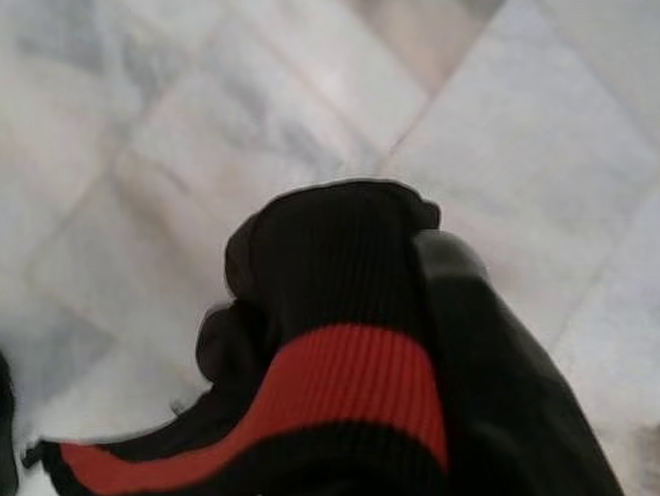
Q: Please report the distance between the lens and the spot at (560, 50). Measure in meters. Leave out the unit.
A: 0.782
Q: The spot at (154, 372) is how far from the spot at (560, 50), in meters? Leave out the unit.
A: 0.697
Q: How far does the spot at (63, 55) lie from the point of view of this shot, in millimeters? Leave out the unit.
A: 662
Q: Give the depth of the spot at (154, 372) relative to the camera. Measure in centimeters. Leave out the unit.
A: 62.3
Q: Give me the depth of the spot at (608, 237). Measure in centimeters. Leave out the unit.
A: 75.0
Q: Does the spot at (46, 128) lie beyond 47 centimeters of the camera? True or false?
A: true
